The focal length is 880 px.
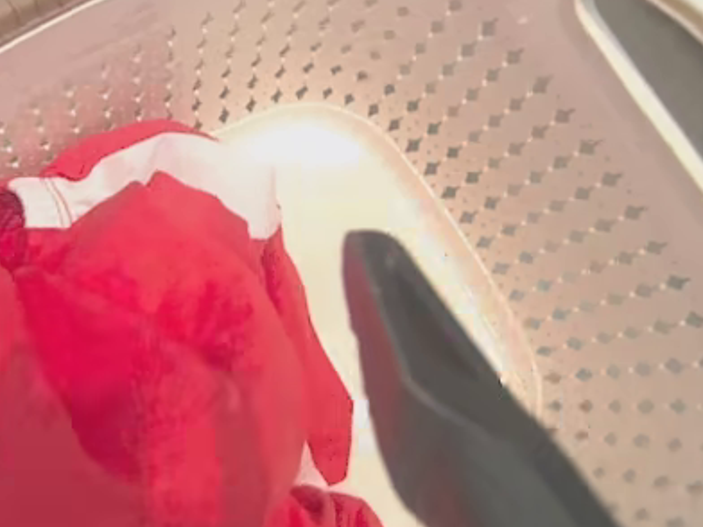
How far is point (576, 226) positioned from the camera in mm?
289

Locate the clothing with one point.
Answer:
(138,388)

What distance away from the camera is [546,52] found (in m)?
0.262

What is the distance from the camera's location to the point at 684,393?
26.5 cm

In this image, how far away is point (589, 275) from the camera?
294 millimetres

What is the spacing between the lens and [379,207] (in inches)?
13.10

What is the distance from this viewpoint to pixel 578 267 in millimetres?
297

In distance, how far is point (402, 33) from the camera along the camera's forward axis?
28.8 cm

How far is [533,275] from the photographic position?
0.316 metres
